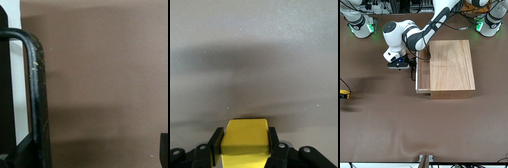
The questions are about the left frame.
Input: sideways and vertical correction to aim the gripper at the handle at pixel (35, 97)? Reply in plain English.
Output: Slide 1.7 inches left and 1.8 inches up.
